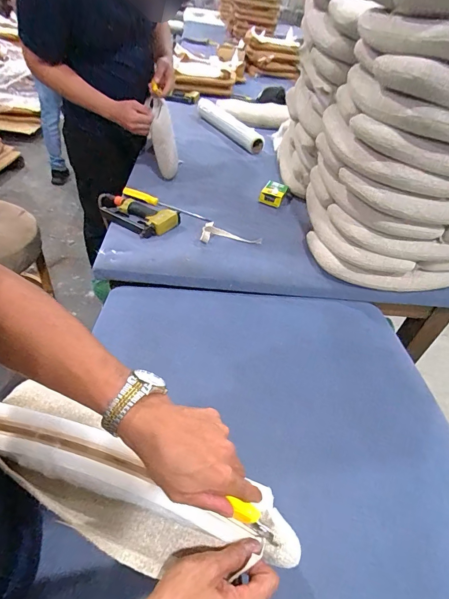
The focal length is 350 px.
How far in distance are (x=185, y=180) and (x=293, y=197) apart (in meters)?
0.417

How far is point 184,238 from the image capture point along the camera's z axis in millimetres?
1021

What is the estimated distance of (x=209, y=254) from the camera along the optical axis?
994mm

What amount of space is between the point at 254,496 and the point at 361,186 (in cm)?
71.0

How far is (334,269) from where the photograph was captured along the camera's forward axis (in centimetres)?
94.1

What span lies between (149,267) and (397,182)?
604 millimetres

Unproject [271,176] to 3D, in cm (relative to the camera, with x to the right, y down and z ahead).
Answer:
(18.0, -46.6, 138.1)

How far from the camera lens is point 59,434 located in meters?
0.397

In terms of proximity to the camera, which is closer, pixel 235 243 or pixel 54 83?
pixel 235 243

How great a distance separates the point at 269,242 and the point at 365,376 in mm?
496

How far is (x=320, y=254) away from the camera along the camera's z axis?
969 millimetres

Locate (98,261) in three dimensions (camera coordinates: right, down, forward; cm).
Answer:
(-32.4, -9.6, 91.9)

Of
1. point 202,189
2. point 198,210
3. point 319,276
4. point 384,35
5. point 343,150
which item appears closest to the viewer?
point 384,35

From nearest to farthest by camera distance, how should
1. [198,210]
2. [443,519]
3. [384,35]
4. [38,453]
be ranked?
[38,453] < [443,519] < [384,35] < [198,210]

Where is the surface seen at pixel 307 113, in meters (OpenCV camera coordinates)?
(0.286, -0.636, 1.251)

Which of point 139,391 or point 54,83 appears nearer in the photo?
point 139,391

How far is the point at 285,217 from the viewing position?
1204 millimetres

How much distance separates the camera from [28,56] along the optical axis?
118.5 centimetres

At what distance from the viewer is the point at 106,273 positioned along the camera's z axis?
0.910 metres

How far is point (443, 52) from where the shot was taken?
1.915 feet

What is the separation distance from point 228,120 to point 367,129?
1193mm

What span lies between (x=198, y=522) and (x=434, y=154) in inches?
29.27

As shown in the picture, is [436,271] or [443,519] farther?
[436,271]
